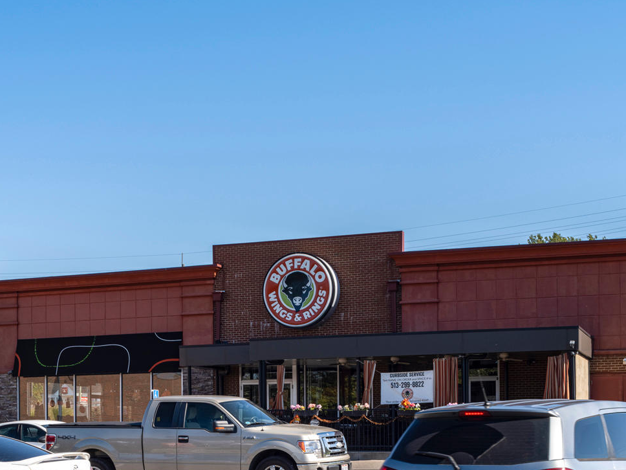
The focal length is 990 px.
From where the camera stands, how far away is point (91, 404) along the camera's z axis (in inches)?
1449

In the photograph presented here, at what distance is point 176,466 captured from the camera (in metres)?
17.3

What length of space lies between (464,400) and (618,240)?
691cm

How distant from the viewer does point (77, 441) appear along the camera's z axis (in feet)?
58.9

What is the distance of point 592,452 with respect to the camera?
8147 millimetres

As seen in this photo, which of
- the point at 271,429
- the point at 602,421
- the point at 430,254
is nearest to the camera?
the point at 602,421

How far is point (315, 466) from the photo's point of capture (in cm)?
1674

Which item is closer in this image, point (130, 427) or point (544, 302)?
point (130, 427)

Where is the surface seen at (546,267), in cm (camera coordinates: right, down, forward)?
(738, 104, 3124)

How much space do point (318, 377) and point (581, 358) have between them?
9.16 m

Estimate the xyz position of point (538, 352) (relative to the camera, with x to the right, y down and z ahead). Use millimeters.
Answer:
(6637, 3461, 29081)

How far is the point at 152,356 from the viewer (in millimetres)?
35776

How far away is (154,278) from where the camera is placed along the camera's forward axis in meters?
36.2

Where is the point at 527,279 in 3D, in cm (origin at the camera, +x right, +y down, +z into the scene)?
(682, 142, 3147)

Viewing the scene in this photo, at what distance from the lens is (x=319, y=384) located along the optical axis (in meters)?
33.7

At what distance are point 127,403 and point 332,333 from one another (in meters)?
8.23

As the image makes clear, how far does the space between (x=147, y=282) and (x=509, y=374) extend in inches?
536

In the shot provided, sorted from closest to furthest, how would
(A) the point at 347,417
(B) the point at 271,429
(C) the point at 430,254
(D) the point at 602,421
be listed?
(D) the point at 602,421
(B) the point at 271,429
(A) the point at 347,417
(C) the point at 430,254

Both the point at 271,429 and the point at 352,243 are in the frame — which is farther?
the point at 352,243

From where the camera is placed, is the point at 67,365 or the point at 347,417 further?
the point at 67,365

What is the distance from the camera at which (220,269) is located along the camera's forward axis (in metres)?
35.6

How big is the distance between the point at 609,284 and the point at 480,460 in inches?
943

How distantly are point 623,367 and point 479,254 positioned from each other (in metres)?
5.63
